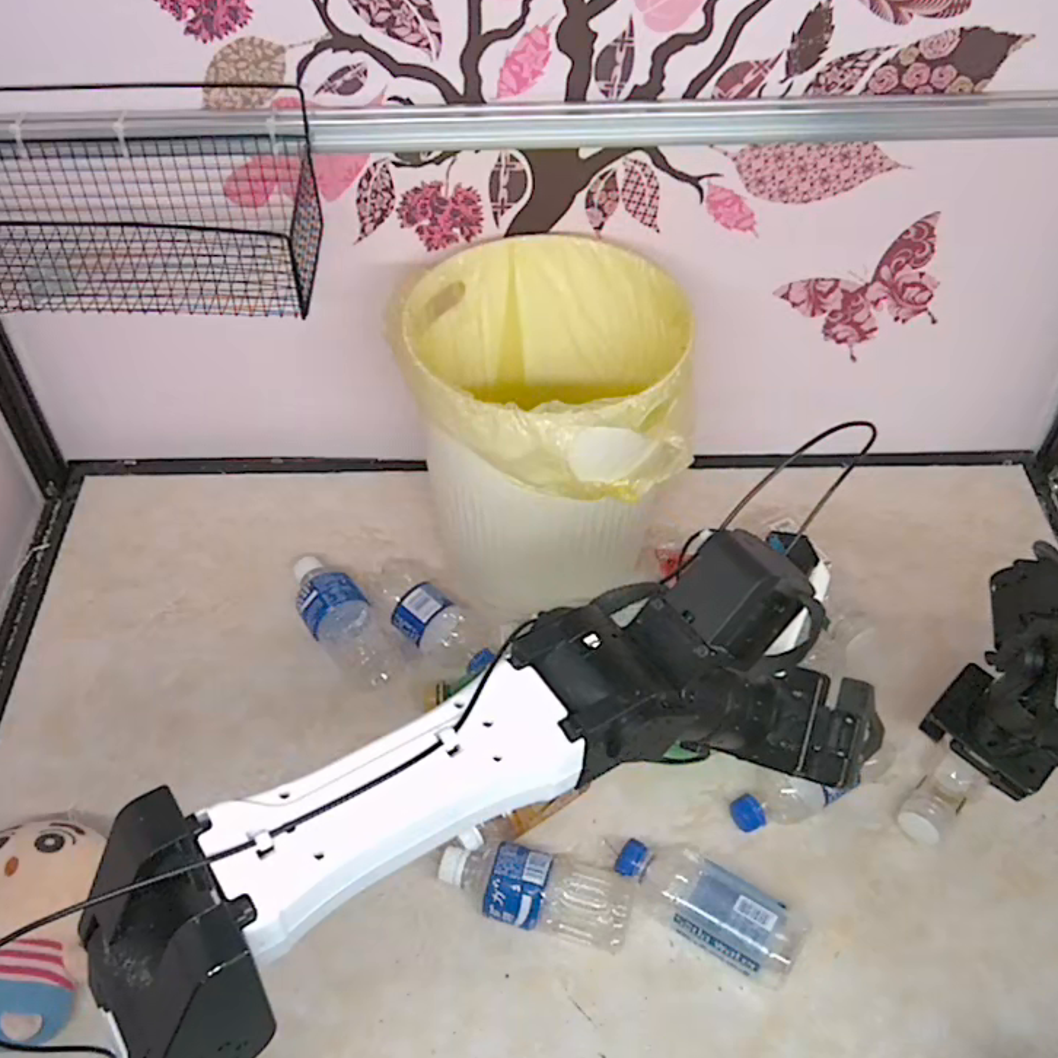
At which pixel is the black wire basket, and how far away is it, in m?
(2, 198), 0.960 m
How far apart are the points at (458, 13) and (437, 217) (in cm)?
20.0
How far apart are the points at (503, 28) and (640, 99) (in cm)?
14.1
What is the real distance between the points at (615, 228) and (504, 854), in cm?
62.1
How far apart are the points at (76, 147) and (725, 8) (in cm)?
57.2
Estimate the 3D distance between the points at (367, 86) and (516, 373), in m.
0.319
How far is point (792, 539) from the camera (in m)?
0.661
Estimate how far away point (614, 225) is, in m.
1.060
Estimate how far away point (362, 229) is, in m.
1.053
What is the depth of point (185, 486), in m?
1.199
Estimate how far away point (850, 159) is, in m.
1.013
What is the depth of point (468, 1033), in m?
0.831
